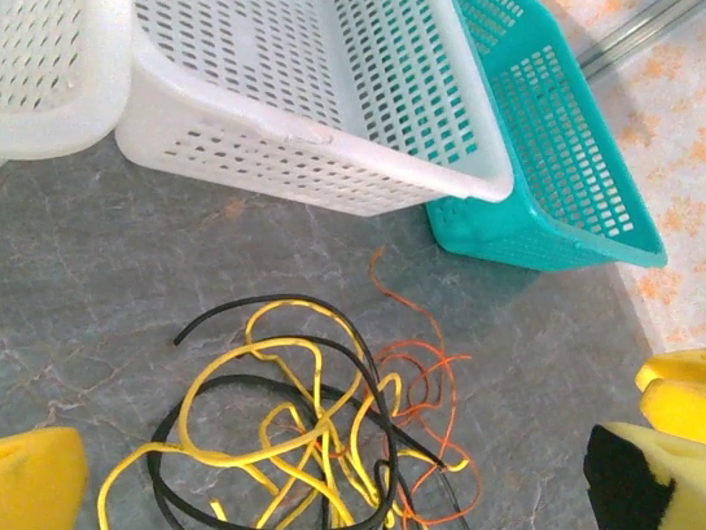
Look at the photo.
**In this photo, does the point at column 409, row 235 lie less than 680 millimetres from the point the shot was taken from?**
yes

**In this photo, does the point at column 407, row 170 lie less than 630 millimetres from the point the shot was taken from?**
yes

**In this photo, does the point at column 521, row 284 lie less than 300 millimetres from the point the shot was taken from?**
no

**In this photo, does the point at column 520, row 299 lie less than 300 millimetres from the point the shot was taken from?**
no

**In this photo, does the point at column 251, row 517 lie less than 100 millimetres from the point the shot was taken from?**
no

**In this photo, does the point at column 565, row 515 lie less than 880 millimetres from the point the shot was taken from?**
yes

